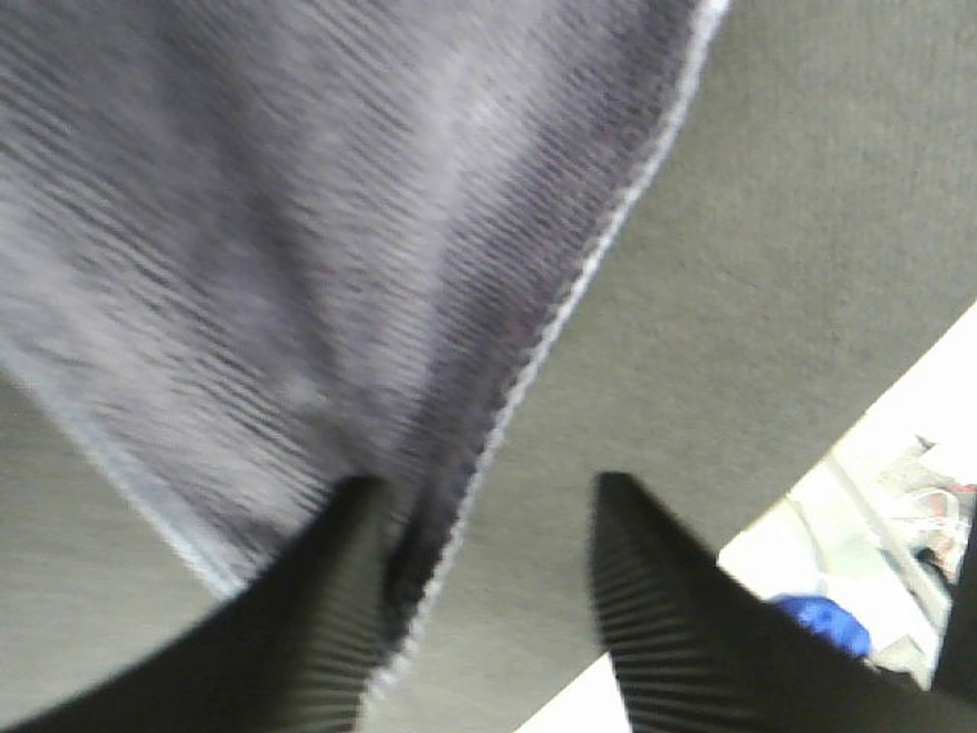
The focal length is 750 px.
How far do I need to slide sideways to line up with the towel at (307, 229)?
28 millimeters to the left
